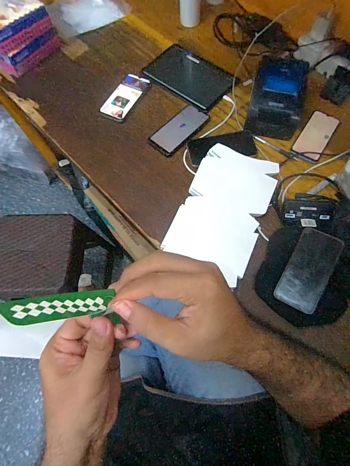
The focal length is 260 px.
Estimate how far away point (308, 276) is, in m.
0.51
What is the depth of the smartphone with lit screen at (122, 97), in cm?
71.5
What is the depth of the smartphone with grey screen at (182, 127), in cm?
67.3
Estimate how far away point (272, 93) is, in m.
0.59
